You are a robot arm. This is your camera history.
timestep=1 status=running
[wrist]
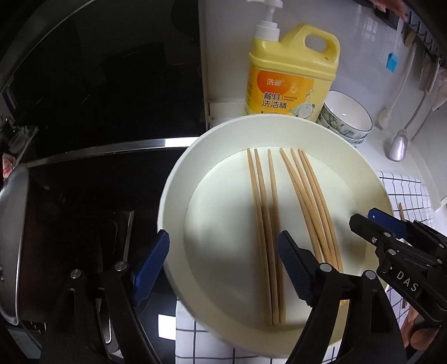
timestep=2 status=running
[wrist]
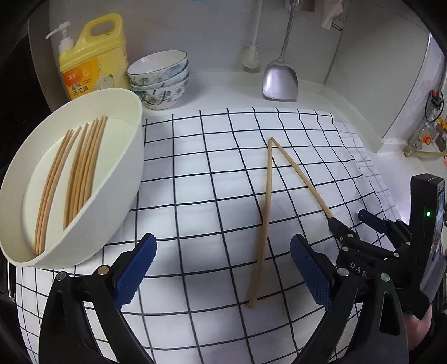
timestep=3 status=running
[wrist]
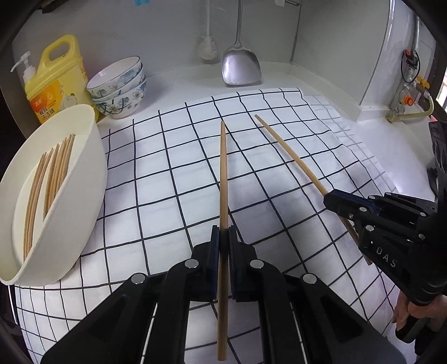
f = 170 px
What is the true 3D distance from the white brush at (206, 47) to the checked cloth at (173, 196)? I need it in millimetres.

345

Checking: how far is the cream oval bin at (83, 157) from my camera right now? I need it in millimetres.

119

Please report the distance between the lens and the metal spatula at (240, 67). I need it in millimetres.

297

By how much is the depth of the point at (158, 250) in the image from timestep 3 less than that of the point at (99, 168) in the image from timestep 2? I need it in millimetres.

32

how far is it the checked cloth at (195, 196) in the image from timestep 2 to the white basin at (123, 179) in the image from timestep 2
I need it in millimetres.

88

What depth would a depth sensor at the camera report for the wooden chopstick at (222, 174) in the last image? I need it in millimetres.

159

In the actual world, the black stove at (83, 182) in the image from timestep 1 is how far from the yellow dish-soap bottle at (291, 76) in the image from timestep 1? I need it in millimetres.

405

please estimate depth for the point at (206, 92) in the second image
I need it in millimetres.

346

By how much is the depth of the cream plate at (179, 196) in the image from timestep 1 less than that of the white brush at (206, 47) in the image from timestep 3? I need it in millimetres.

112

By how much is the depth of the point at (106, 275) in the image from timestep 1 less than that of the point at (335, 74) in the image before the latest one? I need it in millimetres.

300

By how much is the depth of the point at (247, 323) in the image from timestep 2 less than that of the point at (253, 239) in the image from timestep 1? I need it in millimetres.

64

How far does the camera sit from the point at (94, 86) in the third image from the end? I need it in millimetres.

179

